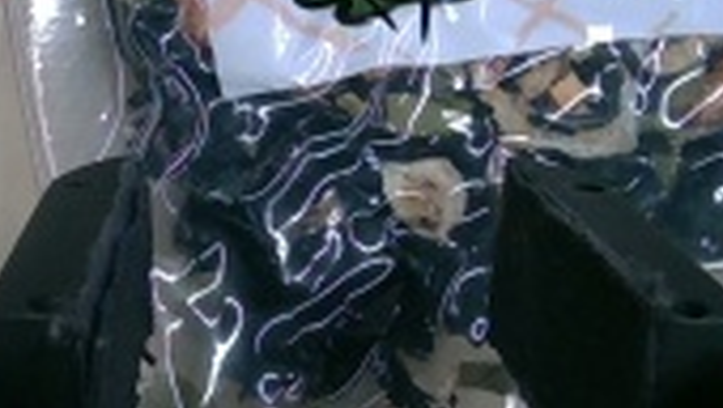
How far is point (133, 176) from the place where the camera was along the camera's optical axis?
9.2cm

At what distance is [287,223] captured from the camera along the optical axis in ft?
0.38

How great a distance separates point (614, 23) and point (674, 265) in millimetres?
62

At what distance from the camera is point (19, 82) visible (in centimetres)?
12.7

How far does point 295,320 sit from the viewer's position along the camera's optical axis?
11.3cm

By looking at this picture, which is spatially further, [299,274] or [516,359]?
[299,274]

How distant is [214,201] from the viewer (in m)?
0.12

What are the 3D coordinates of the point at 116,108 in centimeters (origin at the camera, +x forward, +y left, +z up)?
(12.0, 3.3, 1.3)

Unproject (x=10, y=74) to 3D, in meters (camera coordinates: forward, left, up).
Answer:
(0.128, 0.051, 0.019)

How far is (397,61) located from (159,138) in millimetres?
33

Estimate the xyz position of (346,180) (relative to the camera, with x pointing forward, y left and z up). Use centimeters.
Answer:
(11.9, 0.2, 0.3)

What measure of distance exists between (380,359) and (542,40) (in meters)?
0.05

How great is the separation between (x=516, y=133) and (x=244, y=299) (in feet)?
0.14

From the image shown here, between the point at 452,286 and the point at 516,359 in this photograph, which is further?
the point at 452,286

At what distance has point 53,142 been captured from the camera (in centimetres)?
12.1

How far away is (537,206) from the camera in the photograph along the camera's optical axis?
89mm

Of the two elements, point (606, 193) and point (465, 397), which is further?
point (465, 397)

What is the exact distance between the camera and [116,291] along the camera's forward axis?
0.259ft

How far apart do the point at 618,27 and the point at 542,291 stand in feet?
0.18

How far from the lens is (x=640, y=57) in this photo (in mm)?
131

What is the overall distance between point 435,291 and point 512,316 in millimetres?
23
